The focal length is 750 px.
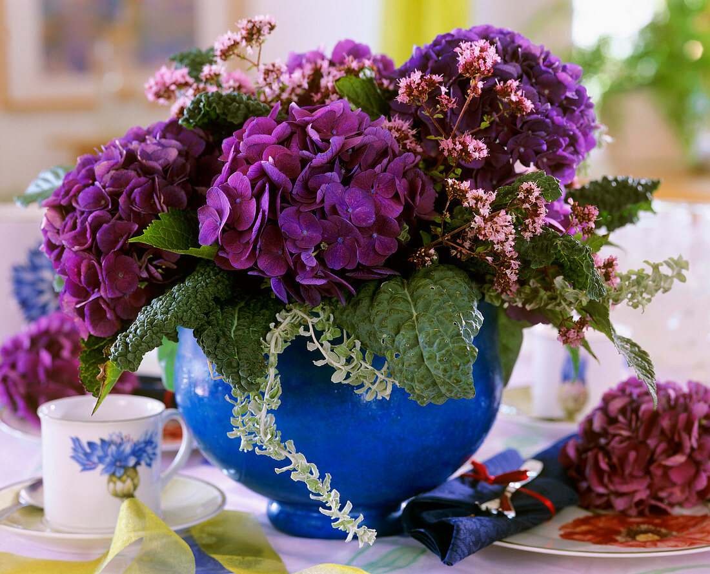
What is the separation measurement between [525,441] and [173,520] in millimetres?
439

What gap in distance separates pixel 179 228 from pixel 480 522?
325 millimetres

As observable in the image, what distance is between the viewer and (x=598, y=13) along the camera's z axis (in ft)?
10.6

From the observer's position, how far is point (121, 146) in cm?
59

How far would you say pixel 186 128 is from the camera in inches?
23.4

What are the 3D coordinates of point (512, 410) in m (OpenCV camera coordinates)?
(0.20, 0.16, 0.97)

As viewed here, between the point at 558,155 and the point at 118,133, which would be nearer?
the point at 558,155

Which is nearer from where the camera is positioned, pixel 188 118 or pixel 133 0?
pixel 188 118

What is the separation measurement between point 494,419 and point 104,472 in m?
0.34

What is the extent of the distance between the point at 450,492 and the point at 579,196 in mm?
291

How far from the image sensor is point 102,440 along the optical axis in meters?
0.64

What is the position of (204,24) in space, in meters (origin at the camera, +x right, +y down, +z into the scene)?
(-0.75, -1.32, 3.75)

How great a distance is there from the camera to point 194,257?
57 cm

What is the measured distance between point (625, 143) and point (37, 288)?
2.70 meters

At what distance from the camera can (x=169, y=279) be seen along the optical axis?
56cm

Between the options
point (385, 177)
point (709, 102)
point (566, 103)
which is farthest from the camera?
point (709, 102)

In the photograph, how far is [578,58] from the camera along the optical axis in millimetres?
3035

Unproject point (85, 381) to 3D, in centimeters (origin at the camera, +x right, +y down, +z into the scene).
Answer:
(-20, 7, 56)

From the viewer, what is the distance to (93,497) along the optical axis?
64 cm

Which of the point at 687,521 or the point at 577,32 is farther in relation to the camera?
the point at 577,32

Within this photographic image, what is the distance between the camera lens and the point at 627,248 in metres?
1.20

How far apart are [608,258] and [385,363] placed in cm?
19

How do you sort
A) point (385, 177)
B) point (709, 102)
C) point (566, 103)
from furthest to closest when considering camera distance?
point (709, 102) → point (566, 103) → point (385, 177)
